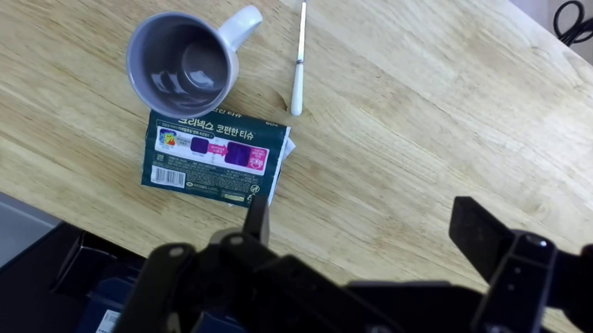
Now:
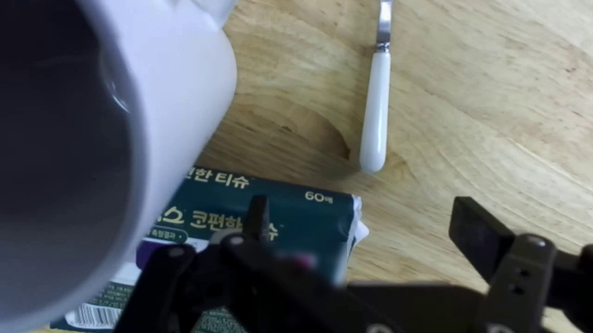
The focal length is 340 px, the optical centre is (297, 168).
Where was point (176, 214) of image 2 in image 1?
[210, 125]
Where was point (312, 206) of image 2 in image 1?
[267, 127]
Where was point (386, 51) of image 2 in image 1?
[301, 63]
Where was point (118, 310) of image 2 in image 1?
[178, 172]
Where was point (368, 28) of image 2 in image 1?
[294, 54]
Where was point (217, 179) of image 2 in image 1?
[228, 113]
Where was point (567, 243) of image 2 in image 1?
[386, 157]
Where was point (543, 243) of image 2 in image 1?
on the gripper
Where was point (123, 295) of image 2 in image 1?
[182, 164]
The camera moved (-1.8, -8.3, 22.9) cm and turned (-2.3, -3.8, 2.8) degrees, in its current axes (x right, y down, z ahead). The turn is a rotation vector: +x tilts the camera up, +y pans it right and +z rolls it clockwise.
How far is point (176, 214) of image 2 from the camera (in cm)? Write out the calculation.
Match in image 1: (210, 125)
Lens distortion: small
With the camera's turn undone = (210, 125) rotated by (2.3, 3.8, -2.8) degrees = (231, 116)
Disparity in y = 116 − 214 = -98 px
Pixels from centre = 116 − 168 = -52 px
Depth = (focal length × move down − pixels from centre × move ahead) ÷ disparity = (340 × (-8.3) − (-52) × 22.9) ÷ (-98) = (-2822 − (-1190.8)) ÷ (-98) = -1631.2 ÷ (-98) = 16.6 cm
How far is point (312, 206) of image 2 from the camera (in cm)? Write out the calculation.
Match in image 1: (267, 127)
Lens distortion: small
With the camera's turn undone = (267, 127) rotated by (2.3, 3.8, -2.8) degrees = (287, 114)
Disparity in y = 114 − 206 = -92 px
Pixels from centre = 114 − 168 = -54 px
Depth = (focal length × move down − pixels from centre × move ahead) ÷ disparity = (340 × (-8.3) − (-54) × 22.9) ÷ (-92) = (-2822 − (-1236.6)) ÷ (-92) = -1585.4 ÷ (-92) = 17.2 cm
